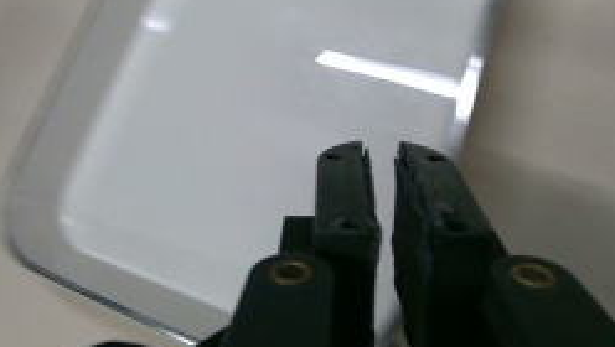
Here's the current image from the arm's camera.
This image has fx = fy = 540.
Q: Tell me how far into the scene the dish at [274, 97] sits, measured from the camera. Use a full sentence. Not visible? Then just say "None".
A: From the look of it, the dish at [274, 97] is 16.8 cm from the camera.
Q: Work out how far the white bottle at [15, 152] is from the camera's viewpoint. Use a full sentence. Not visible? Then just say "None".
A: None
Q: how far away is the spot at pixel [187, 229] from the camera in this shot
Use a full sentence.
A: The camera's distance to the spot at pixel [187, 229] comes out to 16.6 cm.
